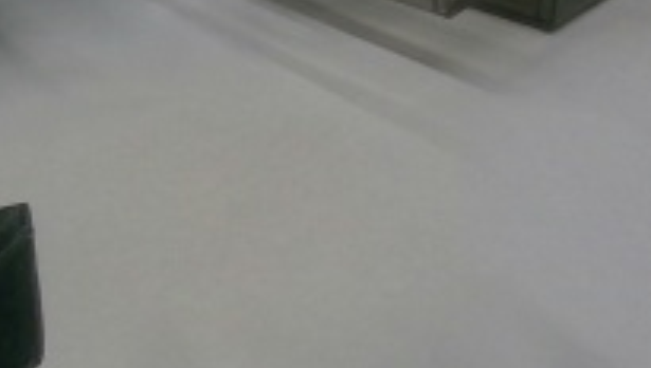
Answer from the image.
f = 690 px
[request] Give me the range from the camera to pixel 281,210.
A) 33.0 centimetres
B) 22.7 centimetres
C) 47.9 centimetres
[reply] B
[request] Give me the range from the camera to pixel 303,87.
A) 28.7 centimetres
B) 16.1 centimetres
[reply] A
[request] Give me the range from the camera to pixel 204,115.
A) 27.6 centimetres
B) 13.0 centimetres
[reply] A
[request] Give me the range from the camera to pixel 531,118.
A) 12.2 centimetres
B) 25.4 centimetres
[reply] B
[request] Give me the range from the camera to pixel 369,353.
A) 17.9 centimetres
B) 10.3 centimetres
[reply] A
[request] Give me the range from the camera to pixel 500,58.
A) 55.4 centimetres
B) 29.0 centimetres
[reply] B
